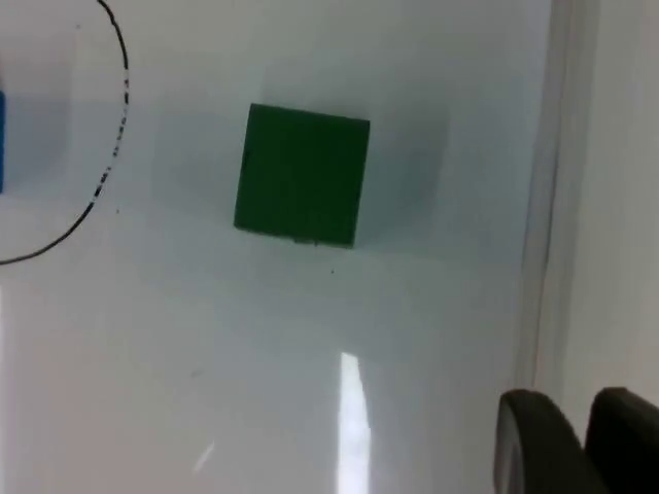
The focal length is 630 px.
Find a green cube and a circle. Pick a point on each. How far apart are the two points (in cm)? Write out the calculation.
Green cube: at (303, 175), depth ~ 24.4 cm
Circle: at (124, 81), depth ~ 30.3 cm
Offset across the image ~ 10.3 cm
Depth offset = 30.3 - 24.4 = 5.9 cm
Distance = sqrt(offset across the image**2 + depth offset**2) = sqrt(10.3**2 + 5.9**2) = 11.9 cm
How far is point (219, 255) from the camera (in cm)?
29.5
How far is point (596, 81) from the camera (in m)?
0.29
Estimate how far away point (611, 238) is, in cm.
28.7
